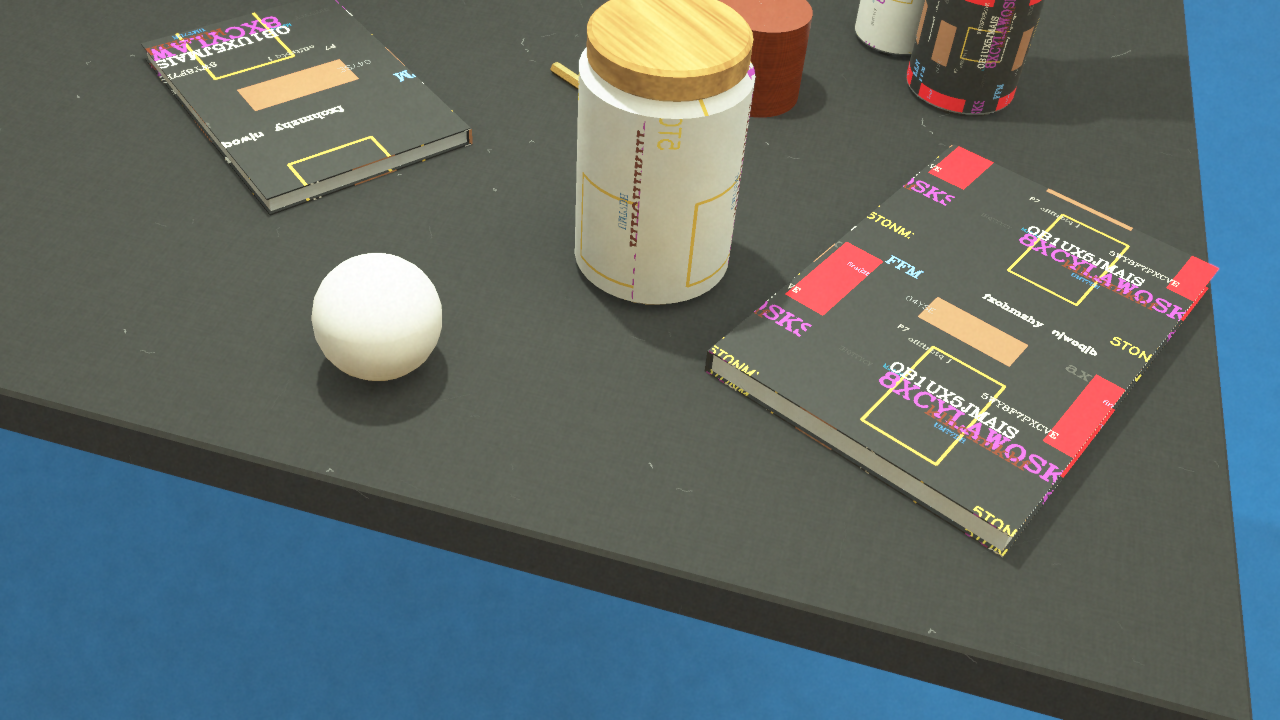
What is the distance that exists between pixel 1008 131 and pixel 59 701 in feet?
4.006

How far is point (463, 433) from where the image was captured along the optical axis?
513 mm

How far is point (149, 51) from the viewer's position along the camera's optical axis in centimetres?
69.2

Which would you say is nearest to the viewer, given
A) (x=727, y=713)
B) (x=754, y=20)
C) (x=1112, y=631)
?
(x=1112, y=631)

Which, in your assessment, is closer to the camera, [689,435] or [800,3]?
[689,435]

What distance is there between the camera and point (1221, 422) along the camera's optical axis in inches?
21.42

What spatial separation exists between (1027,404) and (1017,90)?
0.951 ft

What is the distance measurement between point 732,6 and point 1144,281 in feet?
0.892

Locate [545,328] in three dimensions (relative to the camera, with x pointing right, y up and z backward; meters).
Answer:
(-0.045, 0.015, -0.562)

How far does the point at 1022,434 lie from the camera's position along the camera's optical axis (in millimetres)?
512

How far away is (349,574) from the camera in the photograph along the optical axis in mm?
1498

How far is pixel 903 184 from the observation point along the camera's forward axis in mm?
660

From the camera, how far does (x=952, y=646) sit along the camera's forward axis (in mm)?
453

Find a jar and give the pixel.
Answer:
(660,146)

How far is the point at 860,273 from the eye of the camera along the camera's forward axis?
1.908 feet

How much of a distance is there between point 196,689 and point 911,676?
44.44 inches

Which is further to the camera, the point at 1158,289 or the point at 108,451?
the point at 1158,289

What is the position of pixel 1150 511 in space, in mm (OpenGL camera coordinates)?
(218, -65, -504)
